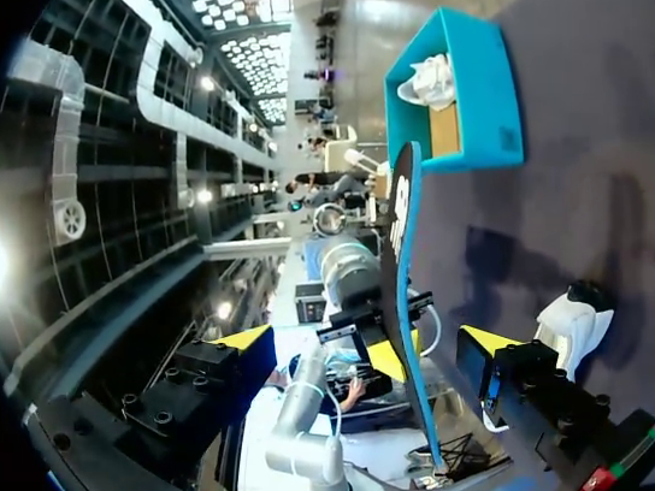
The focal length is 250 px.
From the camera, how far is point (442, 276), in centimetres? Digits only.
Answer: 70.0
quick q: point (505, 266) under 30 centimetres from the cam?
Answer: no
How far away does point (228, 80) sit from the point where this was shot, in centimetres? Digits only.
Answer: 645.7
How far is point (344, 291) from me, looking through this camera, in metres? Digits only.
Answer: 0.308
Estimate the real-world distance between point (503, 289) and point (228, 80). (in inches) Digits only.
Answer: 349.5
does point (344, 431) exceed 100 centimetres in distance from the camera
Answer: yes
